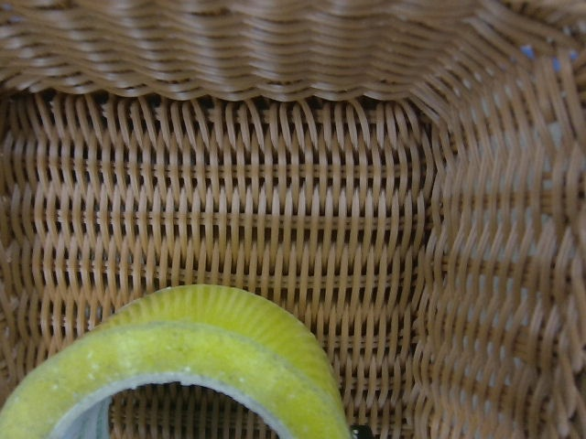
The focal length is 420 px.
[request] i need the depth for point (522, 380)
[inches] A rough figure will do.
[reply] 5 inches
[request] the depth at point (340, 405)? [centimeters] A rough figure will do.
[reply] 13 centimeters
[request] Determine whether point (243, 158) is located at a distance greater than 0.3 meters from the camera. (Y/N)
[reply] N
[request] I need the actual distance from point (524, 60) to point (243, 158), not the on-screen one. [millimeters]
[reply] 99 millimeters
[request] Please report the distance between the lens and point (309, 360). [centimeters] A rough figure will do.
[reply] 13 centimeters
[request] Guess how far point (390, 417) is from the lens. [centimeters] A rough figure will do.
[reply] 18 centimeters
